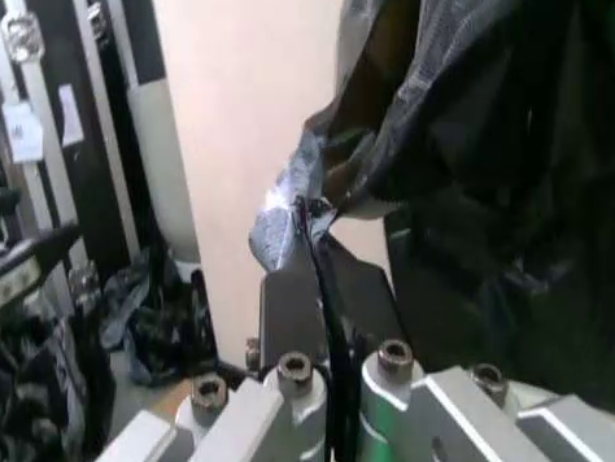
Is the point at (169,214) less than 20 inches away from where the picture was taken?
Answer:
No.
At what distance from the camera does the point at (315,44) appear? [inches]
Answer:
Approx. 21.7 inches.
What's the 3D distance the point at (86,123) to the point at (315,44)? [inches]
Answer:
Approx. 30.9 inches.
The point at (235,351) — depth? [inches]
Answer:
Approx. 33.2 inches.
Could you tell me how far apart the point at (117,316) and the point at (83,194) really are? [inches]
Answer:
Approx. 10.2 inches.
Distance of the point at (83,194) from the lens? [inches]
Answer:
Approx. 42.2 inches.
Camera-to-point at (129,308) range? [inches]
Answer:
Approx. 44.0 inches.
